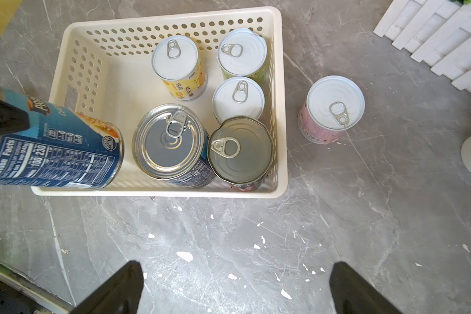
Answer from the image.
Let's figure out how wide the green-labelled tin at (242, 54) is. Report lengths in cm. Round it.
7 cm
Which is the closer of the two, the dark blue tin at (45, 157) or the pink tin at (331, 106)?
the dark blue tin
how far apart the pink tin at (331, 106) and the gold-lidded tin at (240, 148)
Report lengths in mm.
145 mm
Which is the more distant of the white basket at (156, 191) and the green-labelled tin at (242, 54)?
the green-labelled tin
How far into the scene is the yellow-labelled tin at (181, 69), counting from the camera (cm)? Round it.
31 cm
